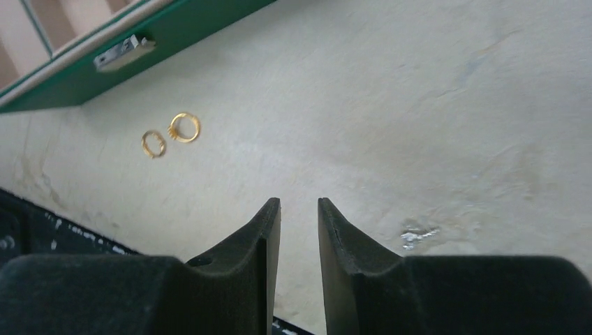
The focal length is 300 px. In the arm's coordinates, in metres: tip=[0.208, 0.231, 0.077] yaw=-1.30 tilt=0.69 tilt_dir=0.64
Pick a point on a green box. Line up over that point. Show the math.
Green box: at (174, 31)
Where the gripper would land: (326, 170)
Offset right in the image ≈ -0.084 m
Offset up in the image ≈ 0.088 m
Image right, in the arm's axes = (cos(yaw), sin(yaw)) = (cos(-1.30), sin(-1.30)) = (0.267, -0.964)
Image up, in the arm's axes = (-sin(yaw), cos(yaw)) = (0.964, 0.267)
Move = offset right · image right + offset up · image up = -0.084 · (0.267, -0.964) + 0.088 · (0.964, 0.267) = (0.062, 0.104) m
Goal = tip + move = (0.208, 0.231) + (0.062, 0.104) = (0.270, 0.335) m
Distance to move = √(0.062² + 0.104²) = 0.121 m
Lined up before the move (within 0.02 m)? 0.121 ≥ 0.02, so no
